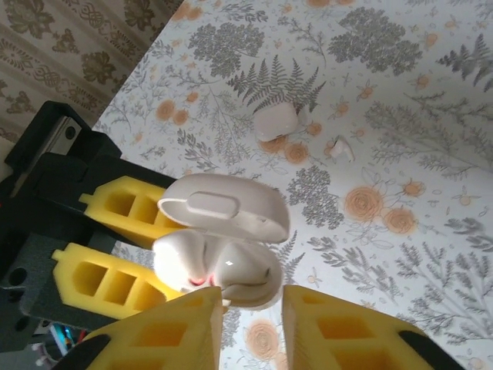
Taken left-right from the claw, the loose earbud at pixel [340, 148] is located 11cm to the right.
Along where the gripper points, the separation between its tips and the loose earbud at pixel [340, 148] is 28cm.
